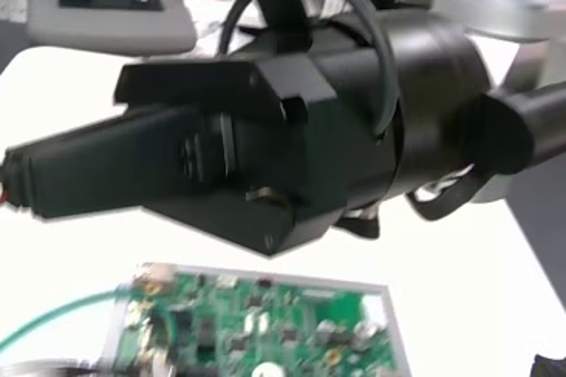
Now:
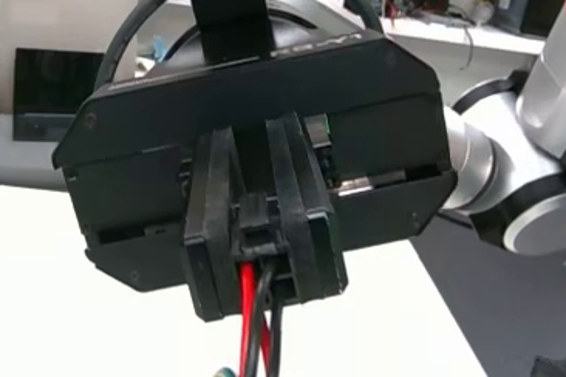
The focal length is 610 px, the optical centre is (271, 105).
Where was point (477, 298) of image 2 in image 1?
[513, 180]
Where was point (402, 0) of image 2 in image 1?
out of view
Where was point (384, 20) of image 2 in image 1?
out of view
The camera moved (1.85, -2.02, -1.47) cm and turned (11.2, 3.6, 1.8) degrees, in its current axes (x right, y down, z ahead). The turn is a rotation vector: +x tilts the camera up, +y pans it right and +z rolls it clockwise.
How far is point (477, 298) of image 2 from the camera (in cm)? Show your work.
In image 1: (513, 180)
Lens distortion: small
With the camera's turn undone = (513, 180) rotated by (-11.2, -3.6, -1.8) degrees = (483, 295)
Shift in x = 483 - 477 = 6 px, too small to triangulate
Depth by eye ~ 224.0 cm
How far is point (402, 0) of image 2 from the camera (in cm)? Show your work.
In image 1: out of view, so can't triangulate
Depth by eye ~ 289.3 cm
